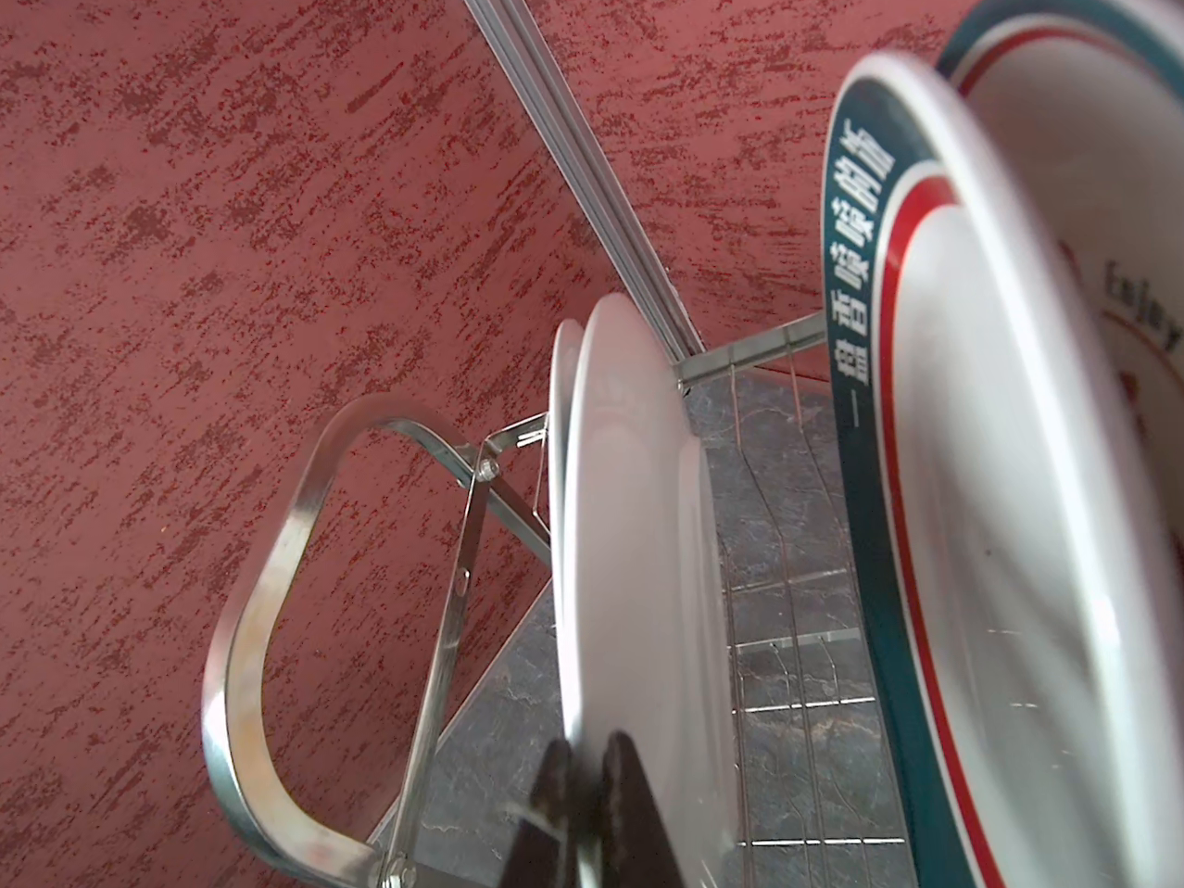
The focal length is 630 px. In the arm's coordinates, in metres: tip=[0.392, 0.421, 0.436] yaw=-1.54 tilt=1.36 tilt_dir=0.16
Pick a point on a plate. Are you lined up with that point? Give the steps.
Plate: at (1088, 86)
Spot straight below the gripper: (697, 869)
Offset right in the picture: about 0.101 m
Offset up in the picture: about 0.055 m
Picture right, in the arm's axes = (cos(yaw), sin(yaw)) = (cos(-1.54), sin(-1.54)) = (0.031, -1.000)
Picture up, in the arm's axes = (-sin(yaw), cos(yaw)) = (1.000, 0.031)
Move = offset right * picture right + offset up * picture up = 0.101 * (0.031, -1.000) + 0.055 * (1.000, 0.031) = (0.058, -0.099) m
New position = tip + move = (0.392, 0.421) + (0.058, -0.099) = (0.450, 0.322) m
Length of the move = sqrt(0.058^2 + (-0.099)^2) = 0.115 m
Lined up (within 0.02 m)? 0.115 >= 0.02, so no
